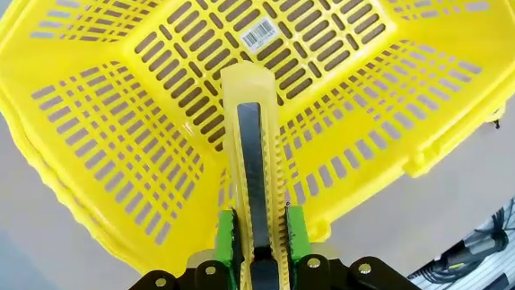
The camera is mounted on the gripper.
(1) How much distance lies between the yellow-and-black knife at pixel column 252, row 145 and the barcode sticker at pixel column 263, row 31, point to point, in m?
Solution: approximately 0.247 metres
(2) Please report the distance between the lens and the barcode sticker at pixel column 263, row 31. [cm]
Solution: approximately 34.5 centimetres
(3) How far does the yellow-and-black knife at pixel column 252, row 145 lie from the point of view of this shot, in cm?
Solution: approximately 12.7 centimetres
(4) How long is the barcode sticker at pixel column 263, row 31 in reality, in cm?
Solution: approximately 3.7 centimetres
